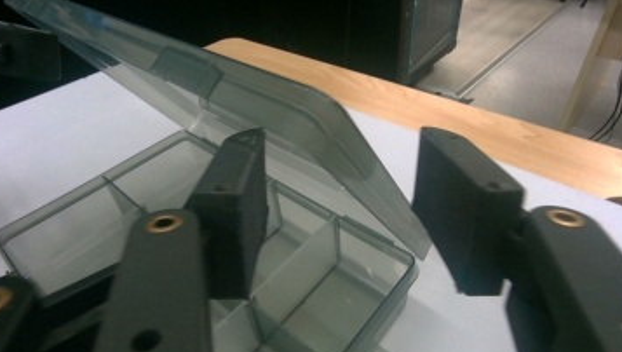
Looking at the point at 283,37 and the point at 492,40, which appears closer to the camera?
the point at 283,37

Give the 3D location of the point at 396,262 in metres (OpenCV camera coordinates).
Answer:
(0.042, 0.043, 0.188)

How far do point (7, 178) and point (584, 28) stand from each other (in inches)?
109.32

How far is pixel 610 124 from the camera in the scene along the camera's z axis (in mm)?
1446

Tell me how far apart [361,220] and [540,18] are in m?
2.794

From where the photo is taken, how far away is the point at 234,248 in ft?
0.247

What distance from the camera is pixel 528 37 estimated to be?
84.25 inches

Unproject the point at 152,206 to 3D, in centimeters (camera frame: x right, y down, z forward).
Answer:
(-9.5, 1.8, 22.8)

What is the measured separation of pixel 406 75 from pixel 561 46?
1.109m

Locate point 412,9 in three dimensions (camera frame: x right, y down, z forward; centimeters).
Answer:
(37.3, -61.4, 137.4)

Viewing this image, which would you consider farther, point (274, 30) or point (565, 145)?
point (274, 30)

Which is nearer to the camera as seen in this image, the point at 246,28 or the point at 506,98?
the point at 246,28

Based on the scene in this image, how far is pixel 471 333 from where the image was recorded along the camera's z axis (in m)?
0.193

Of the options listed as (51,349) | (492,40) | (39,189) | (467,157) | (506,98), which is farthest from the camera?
(492,40)

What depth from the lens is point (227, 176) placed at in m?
0.078

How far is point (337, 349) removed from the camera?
0.191 metres

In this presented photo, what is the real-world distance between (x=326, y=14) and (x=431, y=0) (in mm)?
587

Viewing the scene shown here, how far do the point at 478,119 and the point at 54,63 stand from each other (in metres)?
0.348

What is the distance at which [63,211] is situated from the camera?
235 mm

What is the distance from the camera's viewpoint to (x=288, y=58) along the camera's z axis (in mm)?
515

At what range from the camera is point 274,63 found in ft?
1.656

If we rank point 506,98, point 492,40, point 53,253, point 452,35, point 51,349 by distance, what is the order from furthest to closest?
point 492,40 > point 452,35 > point 506,98 > point 53,253 > point 51,349

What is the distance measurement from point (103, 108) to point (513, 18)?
266.4 centimetres
